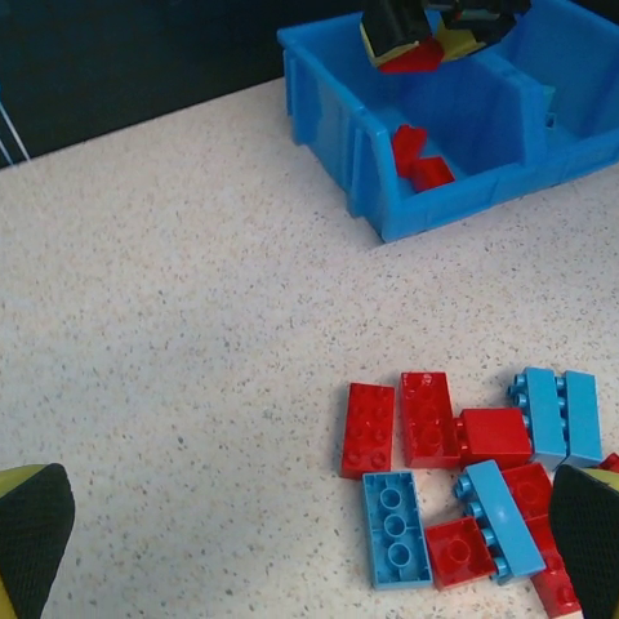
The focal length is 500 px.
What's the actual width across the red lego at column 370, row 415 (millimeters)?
Approx. 31 mm

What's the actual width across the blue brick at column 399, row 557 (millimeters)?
Approx. 32 mm

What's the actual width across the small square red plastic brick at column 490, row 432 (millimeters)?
Approx. 44 mm

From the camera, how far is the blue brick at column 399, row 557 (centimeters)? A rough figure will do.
Approx. 29 cm

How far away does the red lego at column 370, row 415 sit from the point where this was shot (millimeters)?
Approx. 343 mm

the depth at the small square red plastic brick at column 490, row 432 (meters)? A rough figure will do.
Approx. 0.32 m

